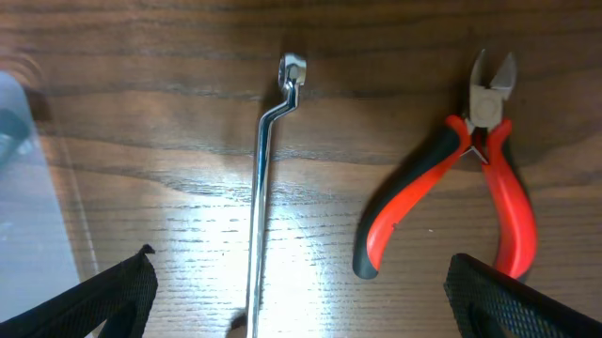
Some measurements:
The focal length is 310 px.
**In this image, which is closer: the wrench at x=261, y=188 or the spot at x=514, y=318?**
the spot at x=514, y=318

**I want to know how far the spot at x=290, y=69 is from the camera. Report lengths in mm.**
115 mm

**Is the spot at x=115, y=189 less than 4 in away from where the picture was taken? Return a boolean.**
false

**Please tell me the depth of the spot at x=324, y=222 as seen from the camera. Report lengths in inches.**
5.7 in

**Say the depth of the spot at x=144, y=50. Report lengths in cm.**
12.6 cm

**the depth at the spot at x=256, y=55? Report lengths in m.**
0.125 m

